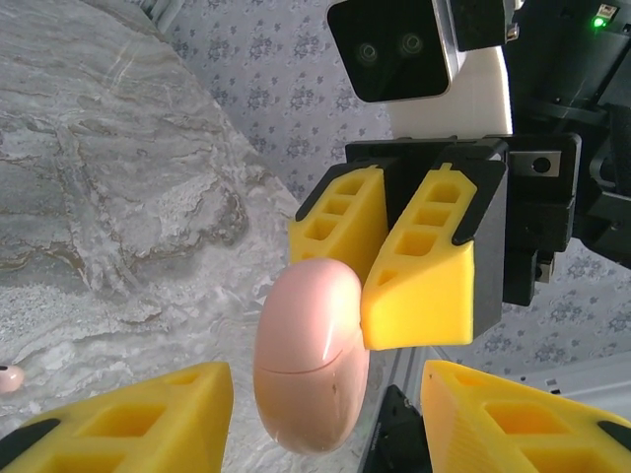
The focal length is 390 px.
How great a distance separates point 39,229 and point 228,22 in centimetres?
53.7

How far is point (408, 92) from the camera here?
0.151m

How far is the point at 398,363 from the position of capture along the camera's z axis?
620 mm

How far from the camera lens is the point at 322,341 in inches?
3.39

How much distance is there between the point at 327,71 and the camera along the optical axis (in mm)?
662

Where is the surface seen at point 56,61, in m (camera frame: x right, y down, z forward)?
(-0.304, -0.203, 0.441)

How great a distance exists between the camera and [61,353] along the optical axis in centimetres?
28.2

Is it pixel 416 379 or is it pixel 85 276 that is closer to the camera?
pixel 85 276

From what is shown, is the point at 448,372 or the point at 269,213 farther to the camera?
the point at 269,213

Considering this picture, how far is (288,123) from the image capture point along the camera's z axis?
716 mm

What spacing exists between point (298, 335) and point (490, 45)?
0.118m

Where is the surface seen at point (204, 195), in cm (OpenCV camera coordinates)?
(-15.0, -5.4, 50.0)

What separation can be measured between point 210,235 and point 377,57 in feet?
1.192

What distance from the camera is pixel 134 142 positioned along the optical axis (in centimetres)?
46.1

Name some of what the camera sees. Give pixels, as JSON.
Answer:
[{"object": "pink bud", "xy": [7, 377]}]

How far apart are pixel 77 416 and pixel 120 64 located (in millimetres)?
580

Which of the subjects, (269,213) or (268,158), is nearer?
(269,213)

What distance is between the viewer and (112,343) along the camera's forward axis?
12.33 inches
